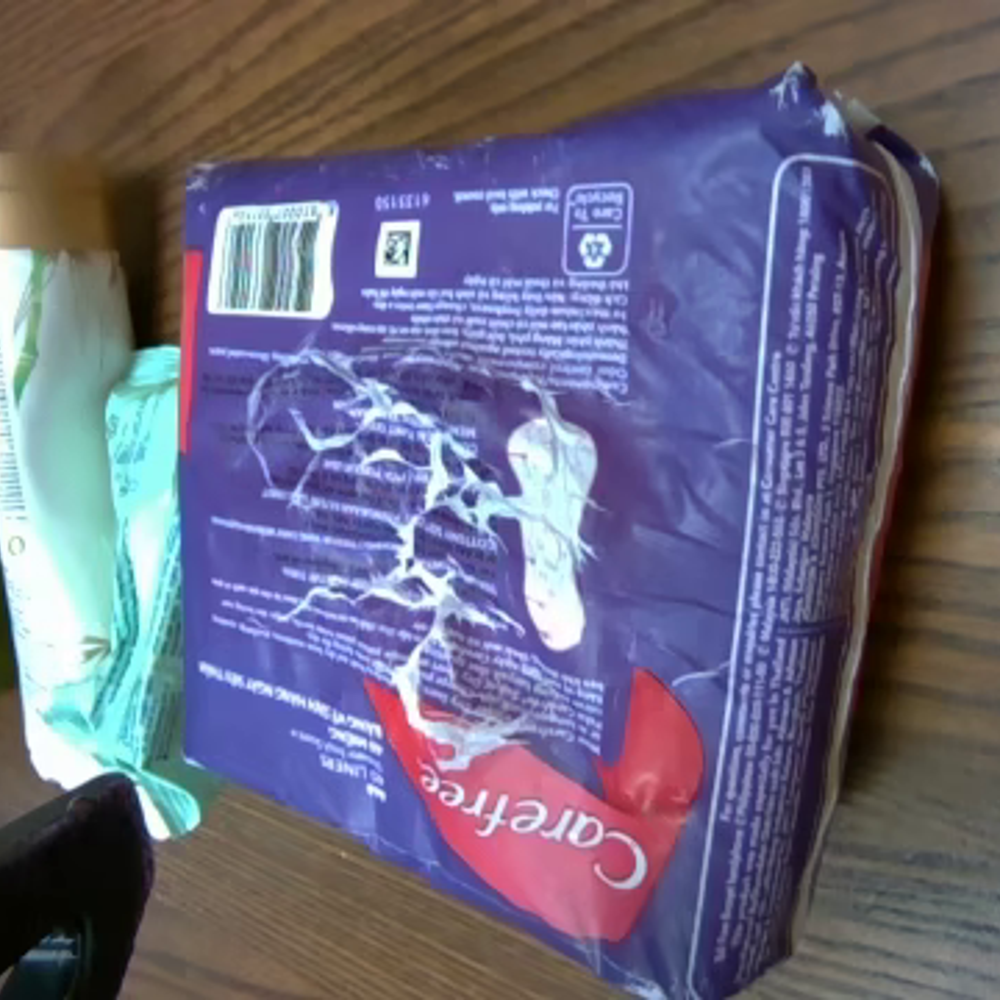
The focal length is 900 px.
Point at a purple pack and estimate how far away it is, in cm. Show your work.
Position in the image: (551, 348)
Endpoints: (545, 940), (561, 132)
Apparent size = √((561 − 545)² + (940 − 132)²) = 808 px
Real size ≈ 11.4 cm
Depth = focal length × real size ÷ apparent size = 900 × 11.4 ÷ 808 = 12.7 cm
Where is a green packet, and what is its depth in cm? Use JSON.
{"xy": [120, 712], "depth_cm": 23.2}
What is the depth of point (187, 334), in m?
0.16
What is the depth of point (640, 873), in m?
0.12
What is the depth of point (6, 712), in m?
0.38
